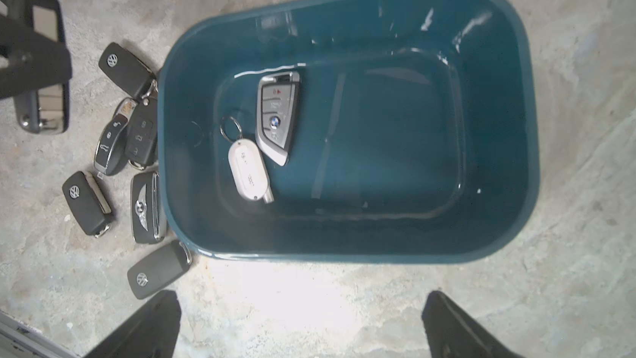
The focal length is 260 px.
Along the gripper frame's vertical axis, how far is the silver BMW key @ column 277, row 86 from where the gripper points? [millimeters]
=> The TCP, moving up or down in the tool frame to center on the silver BMW key @ column 277, row 86, needs to go 34 mm up.
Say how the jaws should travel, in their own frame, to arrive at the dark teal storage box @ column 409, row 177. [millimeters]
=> The TCP reaches the dark teal storage box @ column 409, row 177 after a tool-frame translation of 91 mm right, 28 mm down and 123 mm forward.
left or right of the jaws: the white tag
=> Left.
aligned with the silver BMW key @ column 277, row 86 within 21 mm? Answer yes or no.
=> No.
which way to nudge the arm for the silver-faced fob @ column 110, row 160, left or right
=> That's left.
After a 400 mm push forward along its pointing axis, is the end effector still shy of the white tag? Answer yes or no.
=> No.
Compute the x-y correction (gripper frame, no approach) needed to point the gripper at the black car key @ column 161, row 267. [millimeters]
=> The alignment correction needed for the black car key @ column 161, row 267 in the end effector's frame is 138 mm left and 120 mm down.
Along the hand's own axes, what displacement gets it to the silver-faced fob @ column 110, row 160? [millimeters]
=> The hand-frame displacement from the fingertips to the silver-faced fob @ column 110, row 160 is 202 mm left, 40 mm down and 173 mm forward.
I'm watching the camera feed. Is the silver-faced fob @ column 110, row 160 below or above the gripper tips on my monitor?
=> The silver-faced fob @ column 110, row 160 appears above the gripper tips in the image.
